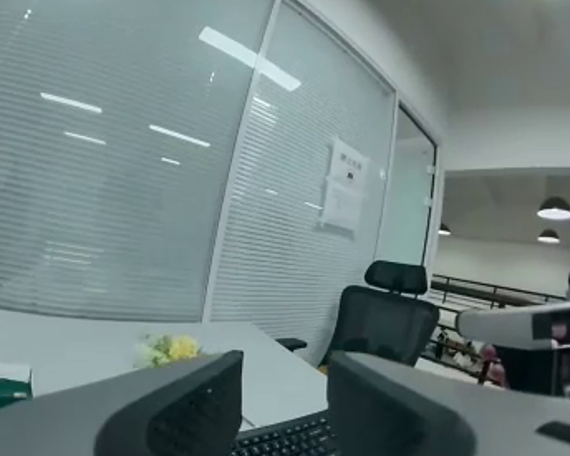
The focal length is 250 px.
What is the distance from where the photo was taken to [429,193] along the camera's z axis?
2212 mm

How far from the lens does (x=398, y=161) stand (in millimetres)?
1816

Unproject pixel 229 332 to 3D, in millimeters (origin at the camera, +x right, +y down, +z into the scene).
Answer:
(-202, 383, 859)

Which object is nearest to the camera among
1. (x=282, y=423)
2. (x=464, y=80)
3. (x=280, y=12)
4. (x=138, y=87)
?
(x=282, y=423)

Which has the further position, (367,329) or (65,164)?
(367,329)

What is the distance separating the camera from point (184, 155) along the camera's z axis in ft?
2.739

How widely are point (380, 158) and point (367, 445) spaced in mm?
1678

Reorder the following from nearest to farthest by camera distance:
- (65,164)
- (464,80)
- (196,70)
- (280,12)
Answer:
1. (65,164)
2. (196,70)
3. (280,12)
4. (464,80)

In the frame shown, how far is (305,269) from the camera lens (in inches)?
47.94

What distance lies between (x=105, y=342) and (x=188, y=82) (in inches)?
35.51

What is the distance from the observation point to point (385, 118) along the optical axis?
5.155 feet

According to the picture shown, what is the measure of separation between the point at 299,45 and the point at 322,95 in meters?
0.281

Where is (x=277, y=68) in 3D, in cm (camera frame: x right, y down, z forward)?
(-3.2, -73.2, 103.8)

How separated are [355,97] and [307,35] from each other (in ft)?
1.472

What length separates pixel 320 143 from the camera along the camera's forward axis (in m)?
1.226

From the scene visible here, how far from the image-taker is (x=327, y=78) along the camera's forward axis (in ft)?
4.028

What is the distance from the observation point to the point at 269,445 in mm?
334

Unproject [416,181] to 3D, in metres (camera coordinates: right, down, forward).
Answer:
(1.156, -0.411, 2.040)

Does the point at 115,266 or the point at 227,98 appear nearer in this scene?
the point at 115,266

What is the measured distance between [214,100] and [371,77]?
1.153 meters

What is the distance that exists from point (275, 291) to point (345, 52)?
142.1 cm

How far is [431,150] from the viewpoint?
2202mm

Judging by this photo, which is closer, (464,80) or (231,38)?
(231,38)
